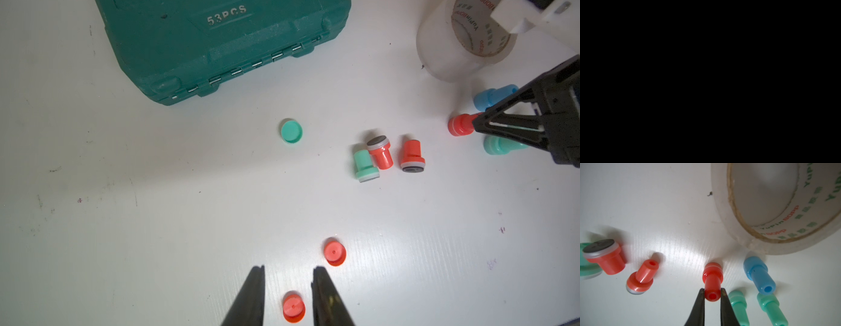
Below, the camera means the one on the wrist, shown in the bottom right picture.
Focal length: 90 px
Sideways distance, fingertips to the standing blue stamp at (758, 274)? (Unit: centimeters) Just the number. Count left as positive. -5.1
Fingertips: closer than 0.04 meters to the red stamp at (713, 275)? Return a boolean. true
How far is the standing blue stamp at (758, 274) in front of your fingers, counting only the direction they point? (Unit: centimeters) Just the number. 1.4
